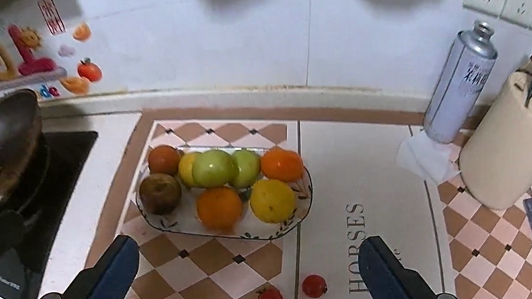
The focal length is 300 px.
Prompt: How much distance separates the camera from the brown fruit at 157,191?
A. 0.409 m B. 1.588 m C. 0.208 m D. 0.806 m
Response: A

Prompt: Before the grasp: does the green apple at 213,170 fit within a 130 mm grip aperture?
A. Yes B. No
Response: A

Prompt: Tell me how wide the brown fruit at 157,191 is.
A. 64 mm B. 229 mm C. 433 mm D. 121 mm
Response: A

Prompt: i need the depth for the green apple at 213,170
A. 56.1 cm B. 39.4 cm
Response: B

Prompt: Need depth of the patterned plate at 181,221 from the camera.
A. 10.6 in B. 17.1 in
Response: B

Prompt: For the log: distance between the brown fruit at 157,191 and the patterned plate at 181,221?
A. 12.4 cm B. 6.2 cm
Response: B

